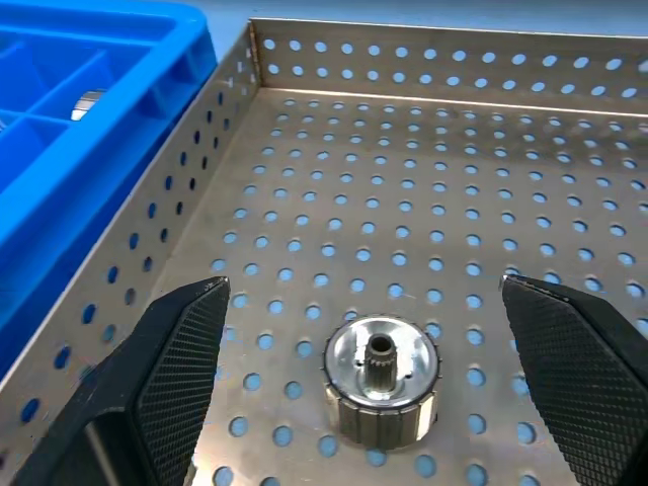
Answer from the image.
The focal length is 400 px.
how far behind the surface at (613, 440), depth-wise, is the surface at (538, 96)?
The surface at (538, 96) is 0.206 metres farther back.
The surface at (610, 276) — depth?
About 0.197 metres from the camera.
Give me the range from the camera to the surface at (77, 126).
Close to 0.181 metres.
Tell me the distance between the camera and the surface at (382, 444).
Looks like 0.151 metres.
Note to self: check how much farther the surface at (311, 223) is from the camera than the surface at (173, 307).
0.148 metres.
Please estimate how far the surface at (538, 96) lies from the surface at (311, 223).
Roughly 0.182 metres.
